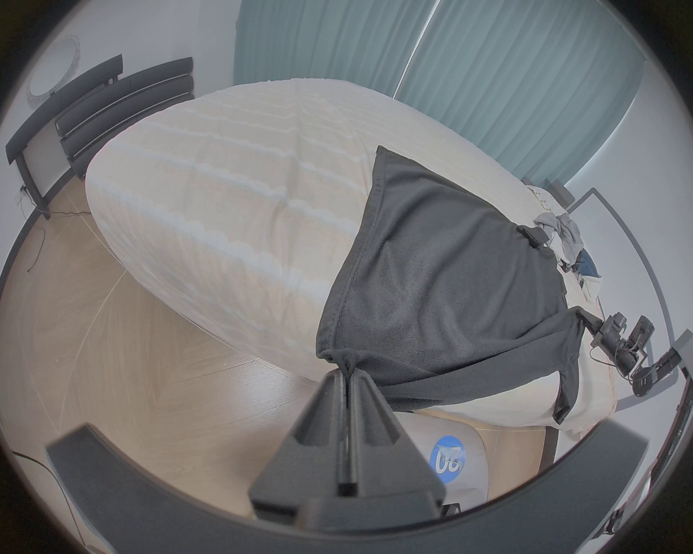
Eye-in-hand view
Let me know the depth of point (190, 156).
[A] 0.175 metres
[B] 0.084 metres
[A] 0.175 metres

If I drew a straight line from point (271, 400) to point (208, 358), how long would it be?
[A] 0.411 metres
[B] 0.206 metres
[B] 0.206 metres

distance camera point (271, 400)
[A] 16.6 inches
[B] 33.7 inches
[A] 16.6 inches

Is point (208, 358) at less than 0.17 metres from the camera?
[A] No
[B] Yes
[A] No

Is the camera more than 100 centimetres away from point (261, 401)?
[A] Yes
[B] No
[B] No

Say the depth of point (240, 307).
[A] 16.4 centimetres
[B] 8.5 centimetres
[A] 16.4 centimetres

